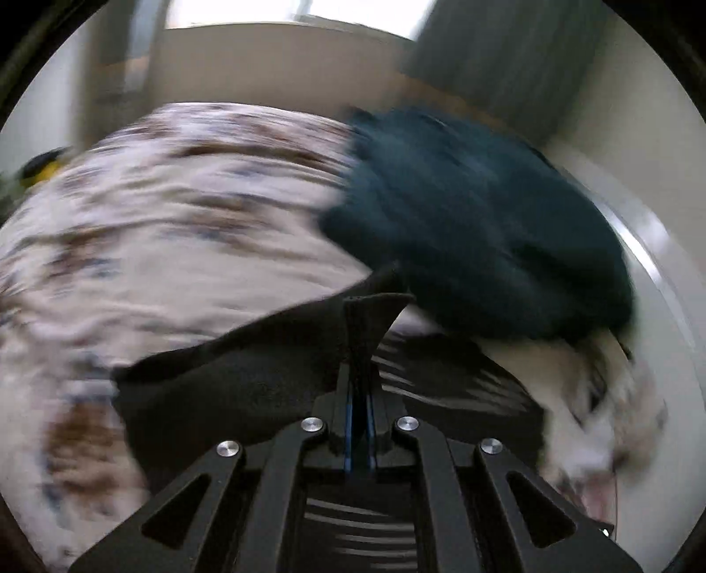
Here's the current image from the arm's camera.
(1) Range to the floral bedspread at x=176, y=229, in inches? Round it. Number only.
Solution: 14
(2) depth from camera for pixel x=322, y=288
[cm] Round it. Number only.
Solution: 41
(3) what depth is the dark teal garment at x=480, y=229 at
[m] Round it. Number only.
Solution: 0.40
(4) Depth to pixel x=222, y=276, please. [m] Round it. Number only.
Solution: 0.36
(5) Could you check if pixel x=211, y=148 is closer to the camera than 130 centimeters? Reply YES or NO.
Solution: YES
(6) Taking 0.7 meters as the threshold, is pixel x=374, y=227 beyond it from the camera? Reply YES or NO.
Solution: NO
